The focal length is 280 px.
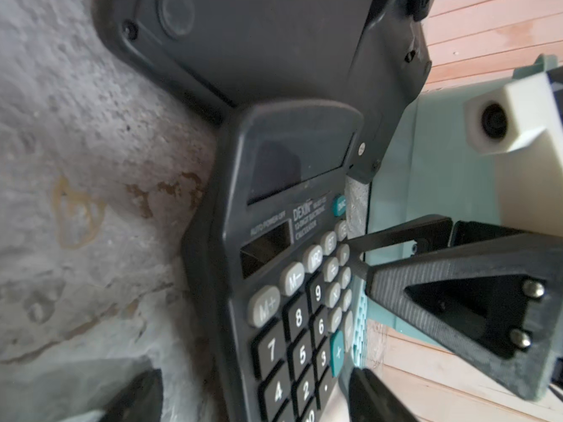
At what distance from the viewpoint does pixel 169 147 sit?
89 millimetres

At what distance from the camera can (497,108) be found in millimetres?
150

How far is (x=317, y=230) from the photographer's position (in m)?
0.12

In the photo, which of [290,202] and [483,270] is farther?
[483,270]

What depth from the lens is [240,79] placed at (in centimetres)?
9.6

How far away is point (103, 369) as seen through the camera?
74 millimetres

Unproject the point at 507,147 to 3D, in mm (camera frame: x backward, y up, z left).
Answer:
(-146, 28, -106)

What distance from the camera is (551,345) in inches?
4.73

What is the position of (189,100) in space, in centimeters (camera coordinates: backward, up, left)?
(-8.9, 3.3, 2.9)

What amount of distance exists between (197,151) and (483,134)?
147 millimetres

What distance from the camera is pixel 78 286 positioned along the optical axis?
2.64 inches

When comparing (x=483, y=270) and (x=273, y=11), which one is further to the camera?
(x=483, y=270)

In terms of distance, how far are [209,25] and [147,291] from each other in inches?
3.01

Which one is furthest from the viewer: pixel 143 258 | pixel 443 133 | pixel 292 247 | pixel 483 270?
pixel 443 133

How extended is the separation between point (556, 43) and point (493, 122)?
69.2cm

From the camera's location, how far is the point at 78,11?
2.51 inches

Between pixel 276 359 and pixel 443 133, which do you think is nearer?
pixel 276 359

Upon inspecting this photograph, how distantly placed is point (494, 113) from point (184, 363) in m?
0.18

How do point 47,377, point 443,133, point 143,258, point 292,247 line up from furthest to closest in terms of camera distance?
point 443,133
point 292,247
point 143,258
point 47,377

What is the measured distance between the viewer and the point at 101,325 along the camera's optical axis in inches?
2.87

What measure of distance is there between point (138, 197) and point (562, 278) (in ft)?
0.51

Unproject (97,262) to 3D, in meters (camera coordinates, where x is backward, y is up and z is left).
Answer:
(-0.071, -0.013, 0.049)

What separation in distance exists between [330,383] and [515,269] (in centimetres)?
9.6
